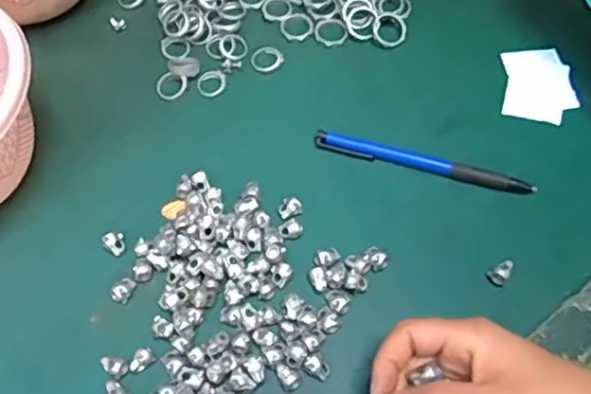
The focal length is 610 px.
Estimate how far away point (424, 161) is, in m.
0.389
